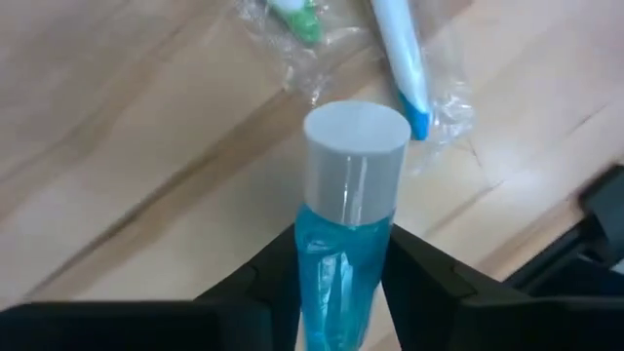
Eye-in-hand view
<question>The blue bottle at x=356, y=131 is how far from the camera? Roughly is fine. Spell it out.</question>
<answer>seventy-three millimetres</answer>
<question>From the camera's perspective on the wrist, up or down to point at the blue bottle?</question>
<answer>up</answer>
